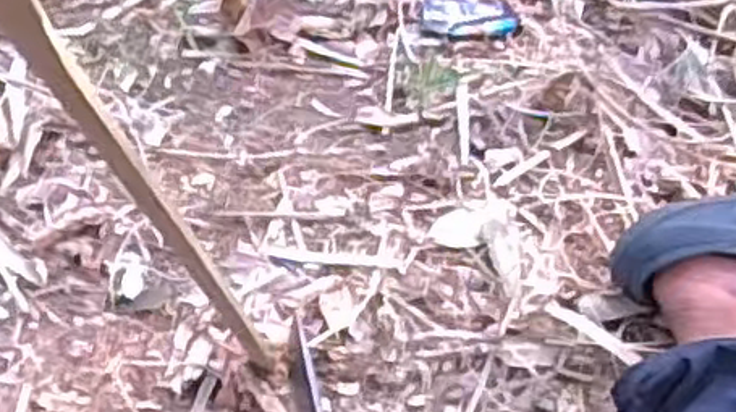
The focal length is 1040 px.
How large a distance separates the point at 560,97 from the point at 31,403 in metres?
0.511

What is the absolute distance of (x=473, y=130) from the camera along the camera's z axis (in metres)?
0.906

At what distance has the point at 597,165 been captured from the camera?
0.902 meters

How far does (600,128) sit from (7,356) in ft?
1.719

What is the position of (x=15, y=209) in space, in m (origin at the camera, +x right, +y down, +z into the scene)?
(-0.272, 0.002, 0.795)

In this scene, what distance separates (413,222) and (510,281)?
0.309ft

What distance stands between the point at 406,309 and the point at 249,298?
11.6 centimetres

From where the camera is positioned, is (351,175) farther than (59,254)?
Yes

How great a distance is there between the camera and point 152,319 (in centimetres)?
75.7

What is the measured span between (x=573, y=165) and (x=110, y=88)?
401mm

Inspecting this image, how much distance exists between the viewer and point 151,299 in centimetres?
76.0

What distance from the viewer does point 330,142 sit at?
0.877m

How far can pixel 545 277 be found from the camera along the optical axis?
780 mm

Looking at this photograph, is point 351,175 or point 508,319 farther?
point 351,175

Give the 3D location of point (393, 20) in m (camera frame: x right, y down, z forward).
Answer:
(0.025, -0.182, 1.025)

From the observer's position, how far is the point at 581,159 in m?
0.905

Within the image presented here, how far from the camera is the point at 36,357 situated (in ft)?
2.392

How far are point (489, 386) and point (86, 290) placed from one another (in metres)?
0.300

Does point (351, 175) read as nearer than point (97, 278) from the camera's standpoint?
No

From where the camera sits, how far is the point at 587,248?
85.1cm

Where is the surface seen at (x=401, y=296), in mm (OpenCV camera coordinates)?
(25, 68, 782)
